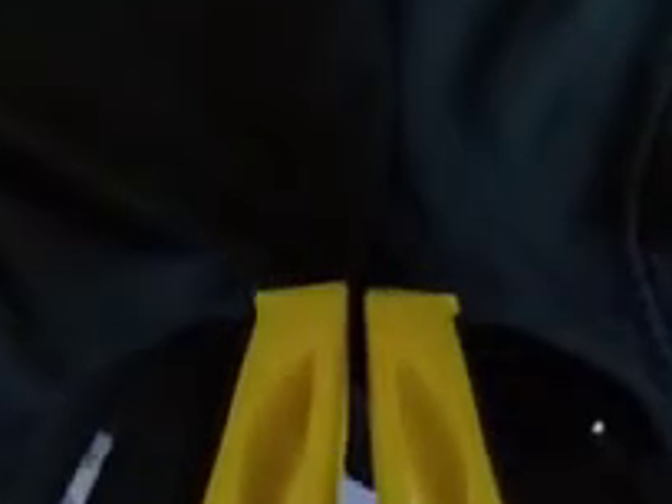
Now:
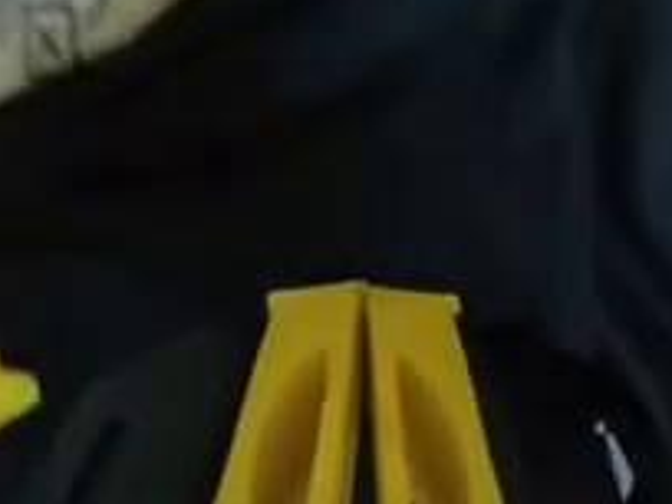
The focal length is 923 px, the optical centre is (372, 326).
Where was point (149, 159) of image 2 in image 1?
out of view
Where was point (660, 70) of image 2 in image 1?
out of view
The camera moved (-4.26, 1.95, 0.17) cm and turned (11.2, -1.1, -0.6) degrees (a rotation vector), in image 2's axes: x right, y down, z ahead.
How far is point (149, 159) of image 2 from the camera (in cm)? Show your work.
Match in image 1: out of view, so can't triangulate
Depth: about 21.0 cm
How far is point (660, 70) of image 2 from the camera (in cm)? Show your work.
Match in image 1: out of view, so can't triangulate
Depth: about 16.3 cm
